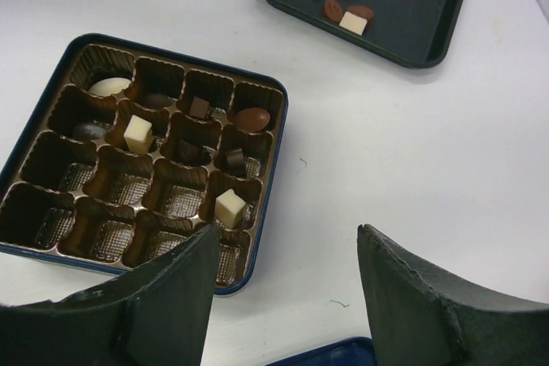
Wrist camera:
is the tray @ 92,206 thinner than 50 cm across
Yes

Could you estimate how far the tray @ 92,206 is from the camera? Answer in a sentence.
The camera is separated from the tray @ 92,206 by 25.8 cm.

